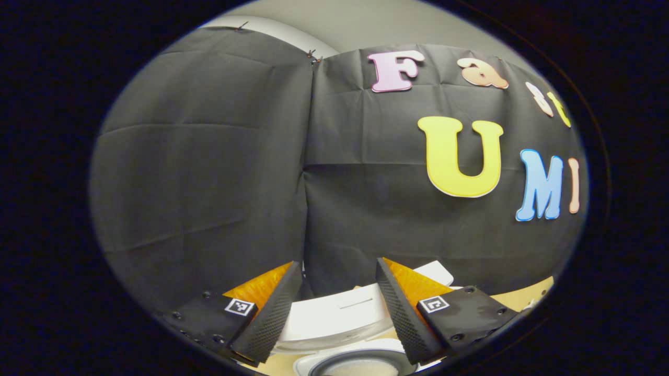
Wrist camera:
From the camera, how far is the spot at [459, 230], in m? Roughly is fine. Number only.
0.48
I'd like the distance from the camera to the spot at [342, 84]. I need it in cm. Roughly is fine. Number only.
71
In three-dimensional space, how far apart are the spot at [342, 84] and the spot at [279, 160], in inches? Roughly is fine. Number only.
22
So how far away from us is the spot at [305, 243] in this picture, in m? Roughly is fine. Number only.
0.84
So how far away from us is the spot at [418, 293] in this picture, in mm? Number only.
77
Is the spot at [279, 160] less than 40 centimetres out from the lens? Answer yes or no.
no
